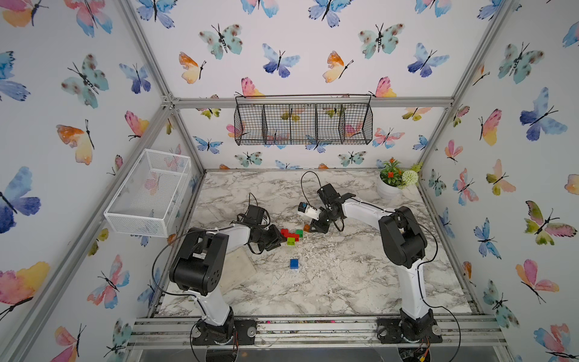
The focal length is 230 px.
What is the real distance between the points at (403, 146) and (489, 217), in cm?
49.6
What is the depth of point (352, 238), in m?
0.980
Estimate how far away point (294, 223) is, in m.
1.028
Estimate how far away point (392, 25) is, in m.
0.769
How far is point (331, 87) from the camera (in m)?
0.920
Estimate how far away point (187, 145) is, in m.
1.105
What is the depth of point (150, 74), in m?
0.849
